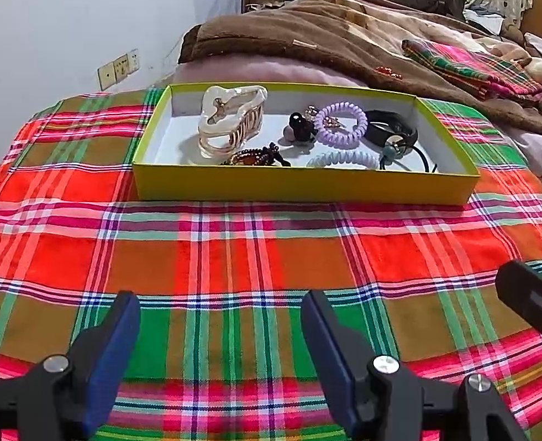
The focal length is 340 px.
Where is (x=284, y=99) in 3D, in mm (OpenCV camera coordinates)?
(17, -128, 347)

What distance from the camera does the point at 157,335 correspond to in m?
0.168

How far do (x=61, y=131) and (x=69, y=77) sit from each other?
0.801 meters

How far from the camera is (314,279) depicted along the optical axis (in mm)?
204

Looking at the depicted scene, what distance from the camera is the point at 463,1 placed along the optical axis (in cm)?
180.6

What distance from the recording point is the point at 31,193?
232 mm

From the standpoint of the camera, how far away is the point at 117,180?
256 millimetres

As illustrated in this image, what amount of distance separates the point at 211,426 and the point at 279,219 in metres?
0.143

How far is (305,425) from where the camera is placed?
0.142 m

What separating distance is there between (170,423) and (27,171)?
257 millimetres

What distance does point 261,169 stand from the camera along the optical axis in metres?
0.228

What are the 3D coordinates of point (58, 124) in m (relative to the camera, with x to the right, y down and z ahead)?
(-0.238, -0.109, 0.319)

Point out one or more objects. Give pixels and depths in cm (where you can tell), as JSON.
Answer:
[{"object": "folded plaid cloth", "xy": [473, 67]}, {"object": "small black clip", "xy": [299, 128], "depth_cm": 28.4}, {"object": "brown blanket", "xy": [335, 34], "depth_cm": 63.6}, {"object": "black band", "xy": [390, 125]}, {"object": "pale blue coil tie", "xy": [340, 161]}, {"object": "yellow tray", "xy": [301, 191], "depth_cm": 24.5}]

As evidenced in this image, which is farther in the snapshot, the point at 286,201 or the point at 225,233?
the point at 286,201

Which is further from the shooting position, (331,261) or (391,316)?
(331,261)

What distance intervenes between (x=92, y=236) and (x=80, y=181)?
0.228 feet

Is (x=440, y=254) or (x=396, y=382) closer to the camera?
(x=396, y=382)

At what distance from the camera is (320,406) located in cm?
14.9
